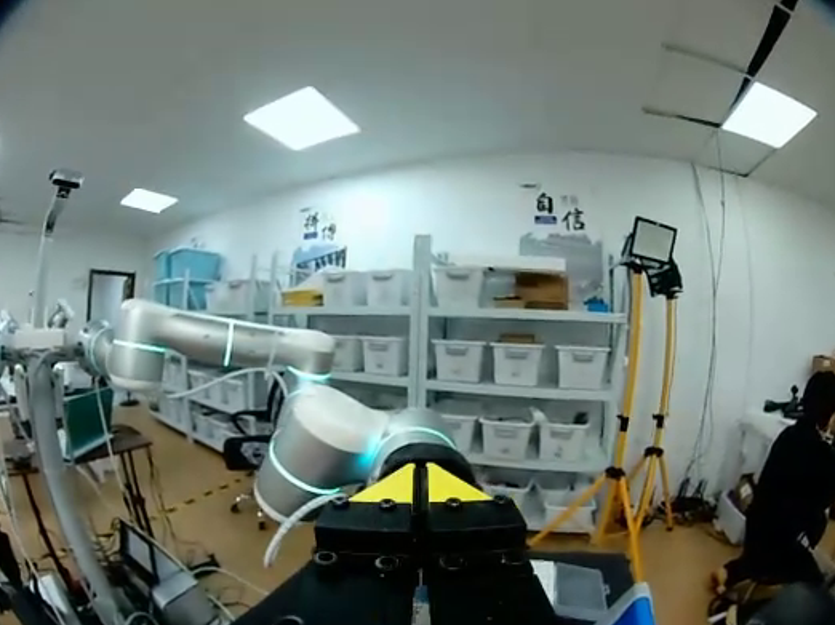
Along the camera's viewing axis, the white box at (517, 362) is one hundred seventy-five centimetres out.
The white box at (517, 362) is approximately twenty-four centimetres in width.
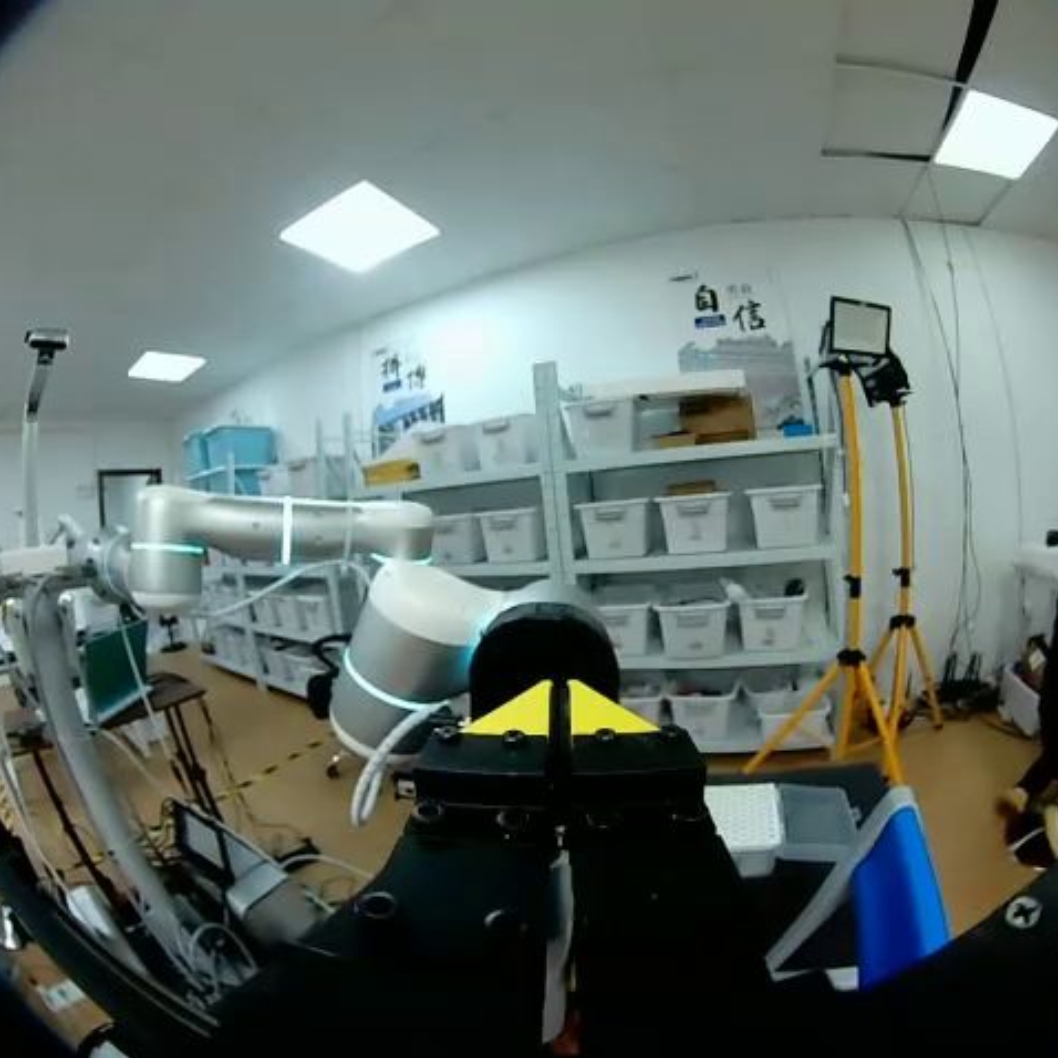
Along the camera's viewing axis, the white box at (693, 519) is one hundred seventy-four centimetres out.
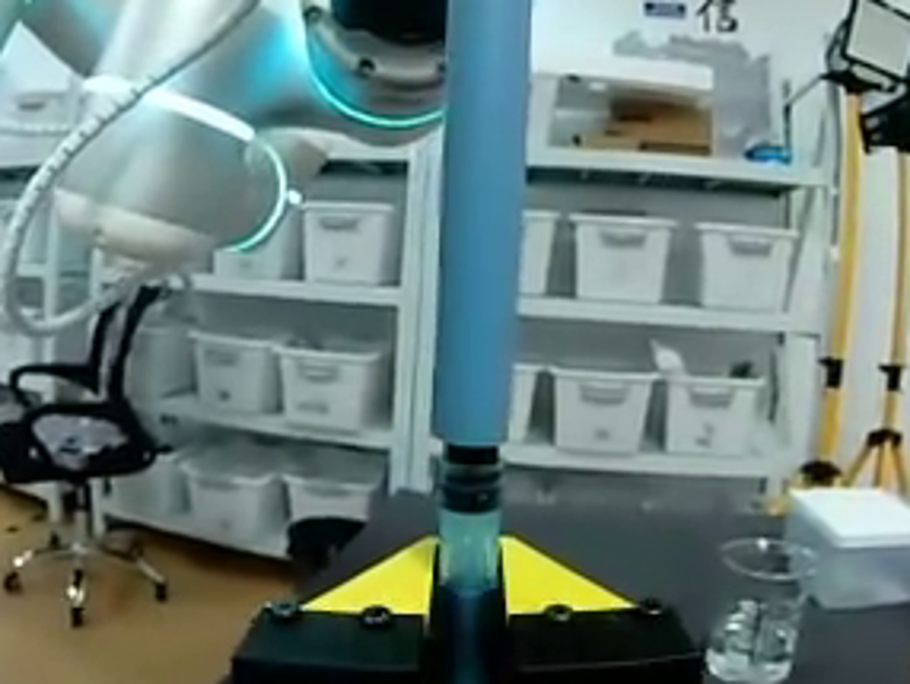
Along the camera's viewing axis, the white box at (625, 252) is one hundred eighty centimetres out.
